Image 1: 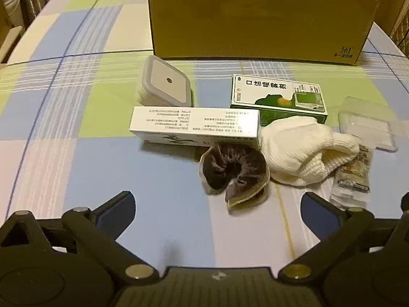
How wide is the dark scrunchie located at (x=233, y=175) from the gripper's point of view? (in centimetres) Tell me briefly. Looks like 6.2 centimeters.
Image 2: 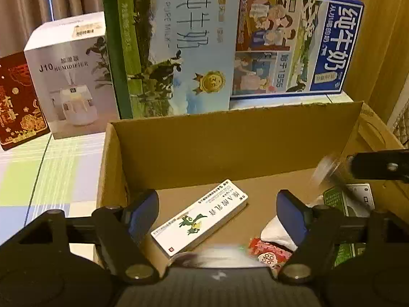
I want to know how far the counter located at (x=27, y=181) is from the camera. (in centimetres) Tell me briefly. About 34.7 centimeters from the camera.
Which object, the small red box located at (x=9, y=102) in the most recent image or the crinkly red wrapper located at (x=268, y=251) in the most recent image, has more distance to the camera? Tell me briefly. Farther: the small red box
